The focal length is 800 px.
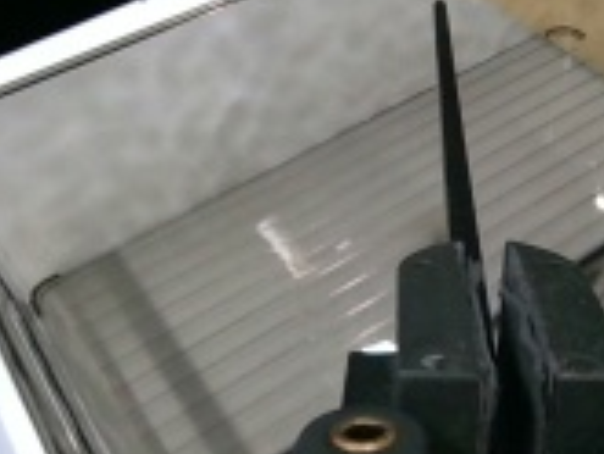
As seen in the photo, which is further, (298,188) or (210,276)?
(298,188)

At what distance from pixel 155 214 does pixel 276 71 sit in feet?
0.223

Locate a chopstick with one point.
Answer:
(448,140)

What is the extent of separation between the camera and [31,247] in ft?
0.922

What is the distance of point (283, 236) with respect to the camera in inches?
11.43

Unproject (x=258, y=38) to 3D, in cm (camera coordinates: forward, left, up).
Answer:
(28.0, 1.4, 6.5)

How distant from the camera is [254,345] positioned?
0.261 meters

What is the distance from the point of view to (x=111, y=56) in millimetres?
256

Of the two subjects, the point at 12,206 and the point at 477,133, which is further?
the point at 477,133

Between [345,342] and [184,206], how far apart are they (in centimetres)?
8.7

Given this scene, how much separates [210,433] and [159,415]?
0.018 meters

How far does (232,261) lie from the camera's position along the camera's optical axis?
286 mm

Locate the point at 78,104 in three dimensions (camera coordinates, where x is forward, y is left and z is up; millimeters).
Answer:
(260, 68, 38)

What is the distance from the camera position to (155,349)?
0.266 meters

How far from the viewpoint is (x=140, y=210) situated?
0.971 feet

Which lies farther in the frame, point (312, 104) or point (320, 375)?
point (312, 104)

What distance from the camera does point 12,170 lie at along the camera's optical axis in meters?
0.261

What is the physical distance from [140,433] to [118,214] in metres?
0.083
